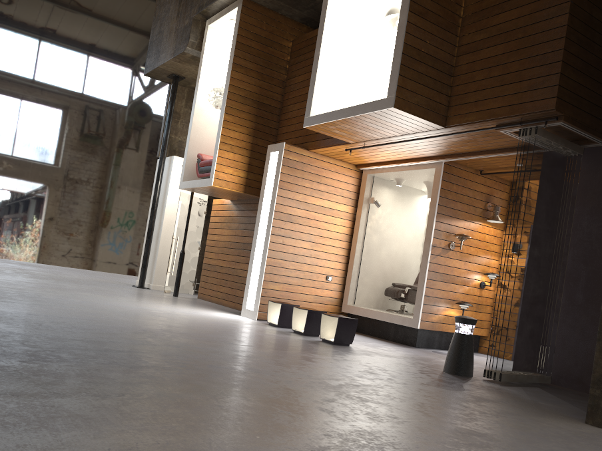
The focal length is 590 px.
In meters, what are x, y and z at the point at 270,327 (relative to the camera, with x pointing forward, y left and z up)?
(9.05, 0.48, -1.58)

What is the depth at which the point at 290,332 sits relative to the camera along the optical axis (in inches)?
342

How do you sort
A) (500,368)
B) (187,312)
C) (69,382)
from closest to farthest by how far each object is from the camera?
(69,382), (500,368), (187,312)

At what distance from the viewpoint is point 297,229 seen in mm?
10375

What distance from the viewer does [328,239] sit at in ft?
35.2

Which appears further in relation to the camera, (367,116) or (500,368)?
(367,116)

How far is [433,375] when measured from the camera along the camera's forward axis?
6.43 m

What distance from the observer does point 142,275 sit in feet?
45.5

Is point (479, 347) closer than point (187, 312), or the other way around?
point (187, 312)

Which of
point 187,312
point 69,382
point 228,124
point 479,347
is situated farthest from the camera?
point 228,124

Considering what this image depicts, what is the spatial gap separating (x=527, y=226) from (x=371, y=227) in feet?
14.7

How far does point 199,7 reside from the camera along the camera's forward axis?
39.8 ft

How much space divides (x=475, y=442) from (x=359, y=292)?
23.9 feet

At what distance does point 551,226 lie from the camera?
276 inches

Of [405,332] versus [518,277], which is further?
[405,332]

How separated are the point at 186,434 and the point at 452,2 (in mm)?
6763

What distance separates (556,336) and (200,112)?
26.6ft

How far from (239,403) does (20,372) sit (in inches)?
54.2

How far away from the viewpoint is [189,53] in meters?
12.6

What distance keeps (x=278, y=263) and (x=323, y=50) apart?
11.7 feet

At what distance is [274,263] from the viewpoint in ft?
33.2

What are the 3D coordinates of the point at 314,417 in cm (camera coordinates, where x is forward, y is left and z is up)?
(364, -9, -121)

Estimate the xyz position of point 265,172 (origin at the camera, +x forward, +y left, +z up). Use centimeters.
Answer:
(1059, 63, 94)
